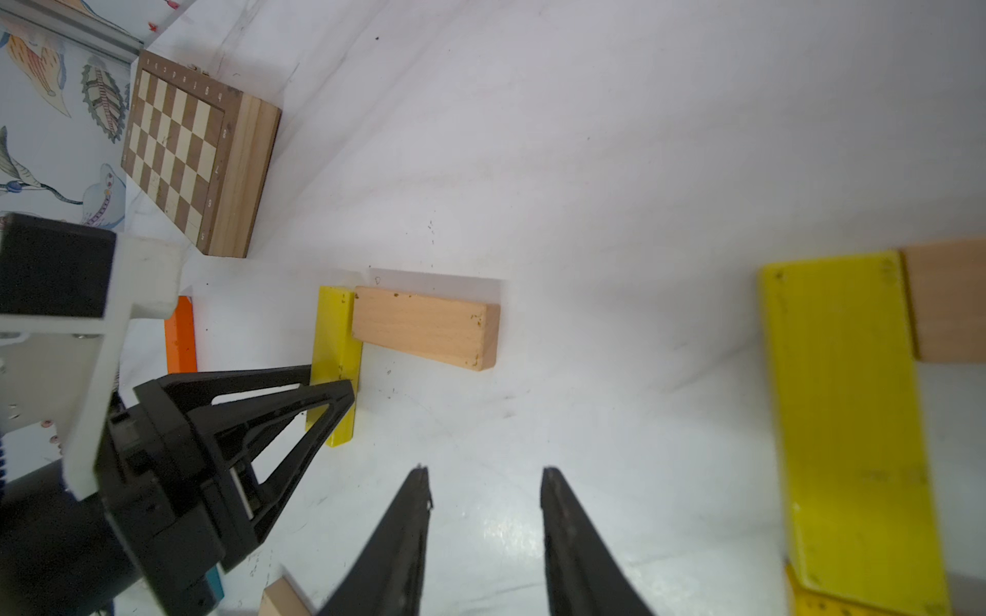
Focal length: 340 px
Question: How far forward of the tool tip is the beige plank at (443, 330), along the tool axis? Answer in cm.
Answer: 7.9

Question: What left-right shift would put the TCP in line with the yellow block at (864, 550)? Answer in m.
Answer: 0.103 right

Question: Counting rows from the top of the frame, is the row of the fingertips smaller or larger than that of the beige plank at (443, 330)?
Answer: Larger.

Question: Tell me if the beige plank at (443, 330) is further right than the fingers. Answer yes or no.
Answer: No.

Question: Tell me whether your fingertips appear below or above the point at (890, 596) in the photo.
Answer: Above.

